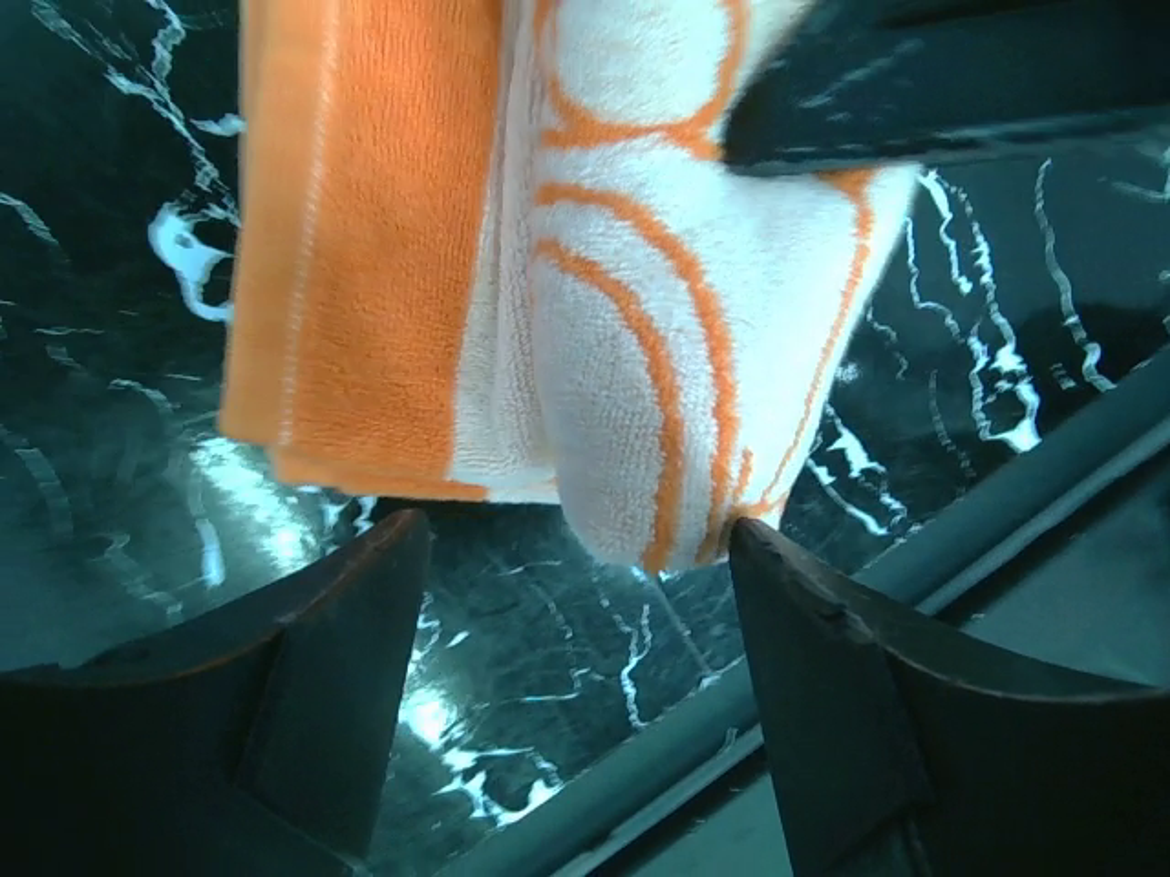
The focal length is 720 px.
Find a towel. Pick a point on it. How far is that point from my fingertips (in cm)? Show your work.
Where the fingertips would meet: at (578, 537), depth ≈ 14.9 cm
Towel: at (514, 291), depth ≈ 15.9 cm
Ahead = object depth − fingertip depth = 15.9 − 14.9 = 1.0 cm
Right of the fingertips ≈ -1.4 cm
Down from the fingertips ≈ -5.4 cm
Total distance = √(ahead² + right² + down²) = √(1.0² + (-1.4)² + (-5.4)²) = 5.7 cm
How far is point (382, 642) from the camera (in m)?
0.119
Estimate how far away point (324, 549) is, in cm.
19.9
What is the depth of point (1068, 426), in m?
0.255
